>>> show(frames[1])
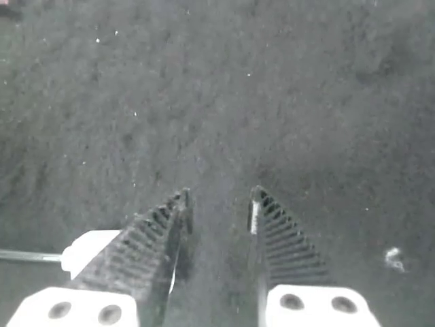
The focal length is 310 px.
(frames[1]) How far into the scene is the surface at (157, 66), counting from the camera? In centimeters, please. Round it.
Its depth is about 17 centimetres.

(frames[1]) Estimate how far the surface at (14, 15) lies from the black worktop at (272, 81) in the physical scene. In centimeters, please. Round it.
It's about 15 centimetres.

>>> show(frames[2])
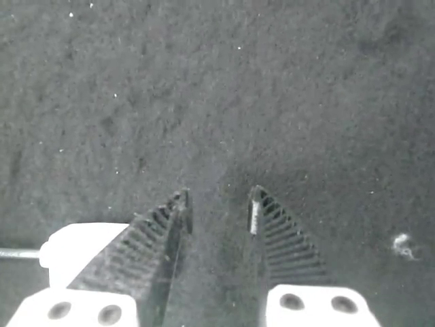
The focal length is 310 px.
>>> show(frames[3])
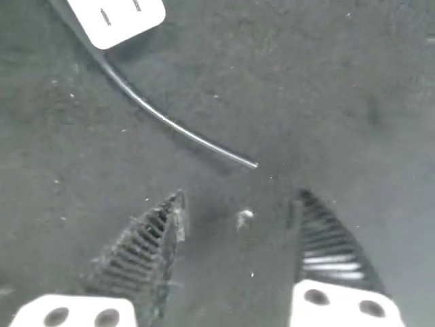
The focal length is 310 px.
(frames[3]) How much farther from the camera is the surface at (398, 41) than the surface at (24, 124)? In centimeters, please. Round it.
Around 4 centimetres deeper.

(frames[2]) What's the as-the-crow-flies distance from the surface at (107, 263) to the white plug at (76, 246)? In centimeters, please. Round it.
Around 7 centimetres.

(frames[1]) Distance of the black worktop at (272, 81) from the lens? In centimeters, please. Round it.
Approximately 16 centimetres.

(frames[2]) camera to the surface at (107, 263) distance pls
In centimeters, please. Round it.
It's 9 centimetres away.

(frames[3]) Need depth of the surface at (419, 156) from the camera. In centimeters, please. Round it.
Close to 21 centimetres.

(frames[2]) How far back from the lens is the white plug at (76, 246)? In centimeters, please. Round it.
The white plug at (76, 246) sits about 15 centimetres away.

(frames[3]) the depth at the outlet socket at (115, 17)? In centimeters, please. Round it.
11 centimetres from the camera.

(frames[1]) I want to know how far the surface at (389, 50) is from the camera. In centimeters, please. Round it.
Around 16 centimetres.

